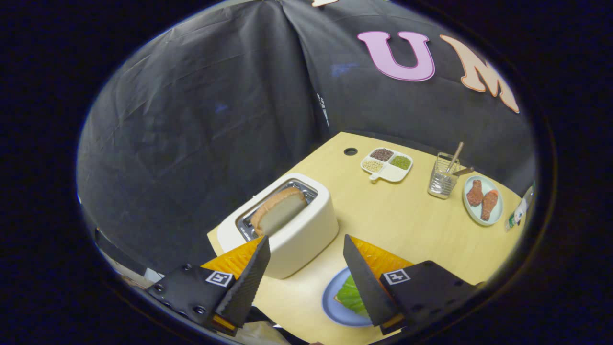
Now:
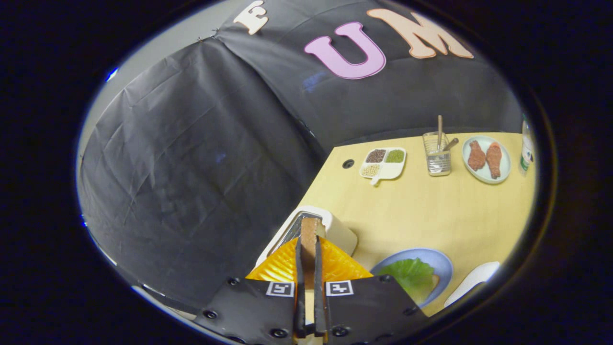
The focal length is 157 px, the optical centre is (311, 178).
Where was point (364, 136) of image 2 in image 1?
[374, 132]
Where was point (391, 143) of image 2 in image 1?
[400, 148]
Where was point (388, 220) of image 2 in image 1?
[373, 219]
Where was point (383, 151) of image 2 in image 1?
[390, 153]
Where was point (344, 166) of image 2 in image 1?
[345, 151]
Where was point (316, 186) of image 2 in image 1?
[309, 162]
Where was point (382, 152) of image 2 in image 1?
[389, 153]
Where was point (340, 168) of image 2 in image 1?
[341, 152]
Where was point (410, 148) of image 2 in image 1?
[417, 160]
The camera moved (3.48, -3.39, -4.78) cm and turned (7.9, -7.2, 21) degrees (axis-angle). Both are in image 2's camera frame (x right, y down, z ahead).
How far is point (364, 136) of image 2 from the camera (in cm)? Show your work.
In image 1: (374, 132)
Lens distortion: too large to triangulate
Estimated depth ≈ 74.7 cm
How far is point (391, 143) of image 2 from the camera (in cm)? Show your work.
In image 1: (400, 148)
Lens distortion: too large to triangulate
Estimated depth ≈ 59.5 cm
